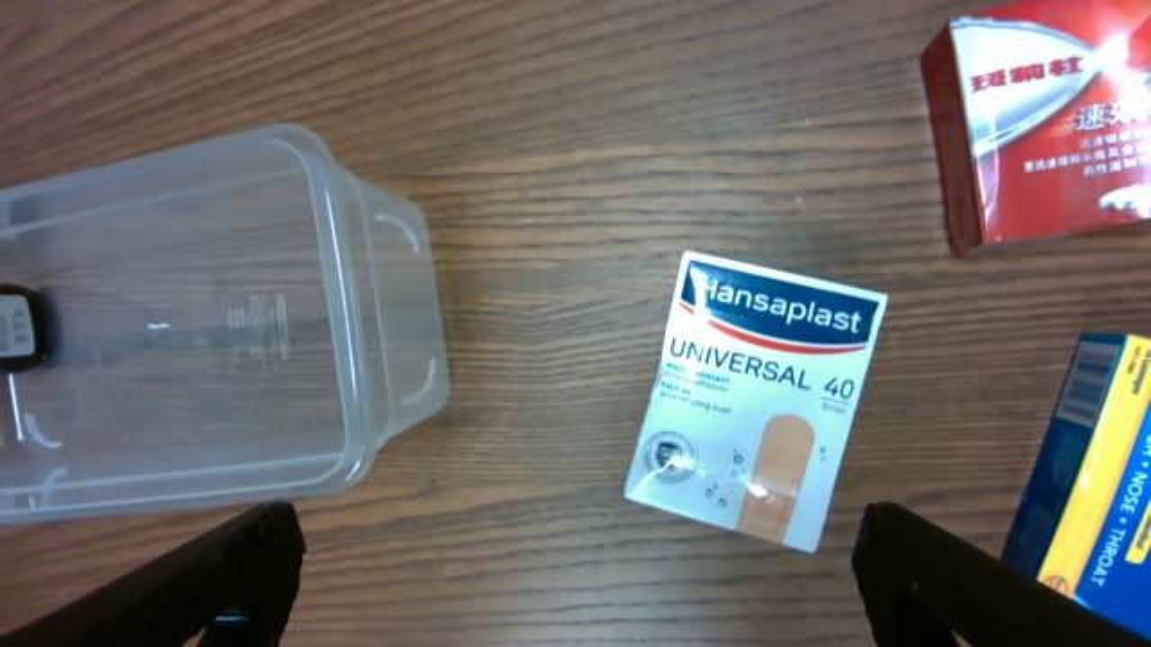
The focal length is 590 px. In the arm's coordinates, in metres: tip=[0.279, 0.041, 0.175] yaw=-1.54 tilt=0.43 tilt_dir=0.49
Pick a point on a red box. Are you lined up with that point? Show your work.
Red box: pixel (1036, 65)
Where the gripper would land: (651, 378)
Error right in the picture ≈ 0.141 m
Error up in the picture ≈ 0.125 m
Picture right, in the arm's axes = (cos(yaw), sin(yaw)) = (cos(-1.54), sin(-1.54)) = (0.031, -1.000)
Picture up, in the arm's axes = (-sin(yaw), cos(yaw)) = (1.000, 0.031)
Move = error right × picture right + error up × picture up = 0.141 × (0.031, -1.000) + 0.125 × (1.000, 0.031) = (0.129, -0.137) m
Target = tip + move = (0.279, 0.041) + (0.129, -0.137) = (0.408, -0.096) m
Length of the move = √(0.129² + (-0.137)²) = 0.188 m
Lined up (within 0.02 m)? 0.188 ≥ 0.02, so no
